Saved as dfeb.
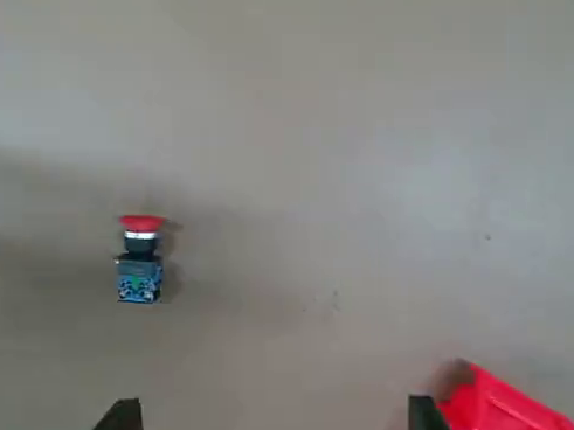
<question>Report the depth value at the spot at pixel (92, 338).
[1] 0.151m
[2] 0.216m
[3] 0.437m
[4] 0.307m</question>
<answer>[3] 0.437m</answer>
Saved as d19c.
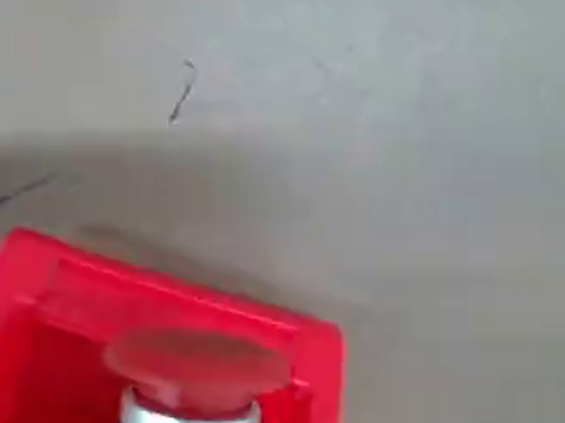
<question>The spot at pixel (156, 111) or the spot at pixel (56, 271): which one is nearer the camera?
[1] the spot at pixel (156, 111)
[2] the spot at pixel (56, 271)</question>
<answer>[2] the spot at pixel (56, 271)</answer>
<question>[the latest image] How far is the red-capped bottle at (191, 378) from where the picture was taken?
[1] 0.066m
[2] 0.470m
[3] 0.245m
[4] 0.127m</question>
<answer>[4] 0.127m</answer>
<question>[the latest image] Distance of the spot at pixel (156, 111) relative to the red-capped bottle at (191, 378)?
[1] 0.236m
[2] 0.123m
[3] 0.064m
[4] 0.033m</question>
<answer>[2] 0.123m</answer>
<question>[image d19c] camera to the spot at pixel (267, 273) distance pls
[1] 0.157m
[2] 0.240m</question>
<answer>[2] 0.240m</answer>
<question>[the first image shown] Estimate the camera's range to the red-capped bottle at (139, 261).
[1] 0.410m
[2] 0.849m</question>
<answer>[1] 0.410m</answer>
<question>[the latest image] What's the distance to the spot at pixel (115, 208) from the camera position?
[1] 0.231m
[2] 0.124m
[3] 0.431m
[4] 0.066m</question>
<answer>[1] 0.231m</answer>
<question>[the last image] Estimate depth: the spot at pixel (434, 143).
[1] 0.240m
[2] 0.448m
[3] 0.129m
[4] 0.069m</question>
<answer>[1] 0.240m</answer>
